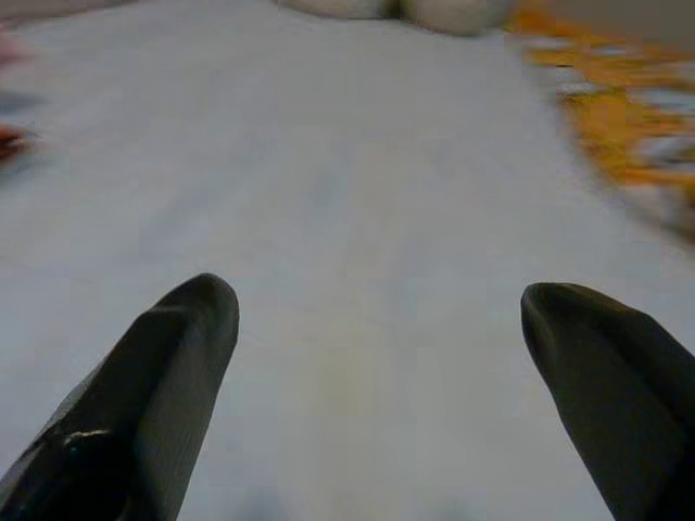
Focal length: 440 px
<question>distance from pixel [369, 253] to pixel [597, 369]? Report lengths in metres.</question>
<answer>0.244 m</answer>
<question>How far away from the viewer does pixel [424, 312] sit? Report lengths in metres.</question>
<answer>0.276 m</answer>
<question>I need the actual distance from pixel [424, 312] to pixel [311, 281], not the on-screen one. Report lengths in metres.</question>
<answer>0.075 m</answer>
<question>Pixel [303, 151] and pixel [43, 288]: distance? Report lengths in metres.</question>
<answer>0.254 m</answer>
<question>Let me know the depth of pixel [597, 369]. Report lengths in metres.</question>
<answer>0.076 m</answer>
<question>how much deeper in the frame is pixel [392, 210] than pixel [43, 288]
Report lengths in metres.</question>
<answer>0.113 m</answer>
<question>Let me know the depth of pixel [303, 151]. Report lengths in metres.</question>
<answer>0.432 m</answer>
